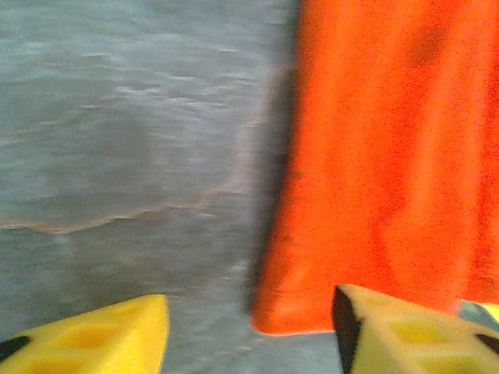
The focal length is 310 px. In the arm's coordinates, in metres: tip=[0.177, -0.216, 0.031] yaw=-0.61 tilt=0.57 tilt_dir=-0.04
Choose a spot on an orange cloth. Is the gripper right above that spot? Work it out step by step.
Orange cloth: at (388, 210)
Going straight down, the gripper lands at: (224, 276)
Gap right in the picture ≈ 0.070 m
Gap up in the picture ≈ 0.018 m
Picture right, in the arm's axes = (cos(yaw), sin(yaw)) = (cos(-0.61), sin(-0.61)) = (0.820, -0.573)
Picture up, in the arm's axes = (-sin(yaw), cos(yaw)) = (0.573, 0.820)
Move = gap right × picture right + gap up × picture up = 0.070 × (0.820, -0.573) + 0.018 × (0.573, 0.820) = (0.068, -0.025) m
New position = tip + move = (0.177, -0.216) + (0.068, -0.025) = (0.245, -0.241) m
Length of the move = √(0.068² + (-0.025)²) = 0.072 m
Lined up (within 0.02 m)? 0.072 ≥ 0.02, so no
